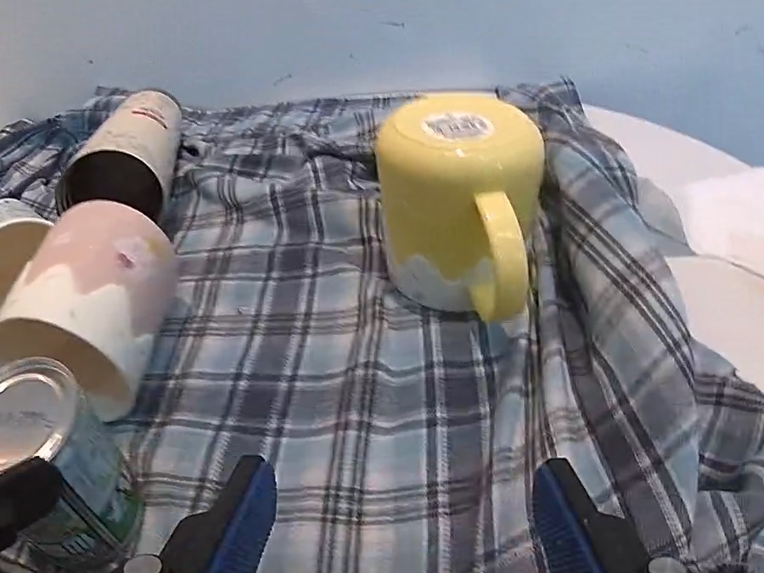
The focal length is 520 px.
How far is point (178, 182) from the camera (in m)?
0.384
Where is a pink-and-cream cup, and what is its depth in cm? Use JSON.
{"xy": [92, 299], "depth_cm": 19.4}
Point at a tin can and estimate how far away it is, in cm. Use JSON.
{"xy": [25, 410], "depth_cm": 16.1}
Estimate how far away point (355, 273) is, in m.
0.296
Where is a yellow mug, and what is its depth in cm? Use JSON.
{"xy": [459, 161], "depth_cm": 21.9}
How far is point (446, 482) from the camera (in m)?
0.211
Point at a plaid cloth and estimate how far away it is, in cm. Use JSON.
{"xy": [402, 425], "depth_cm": 23.0}
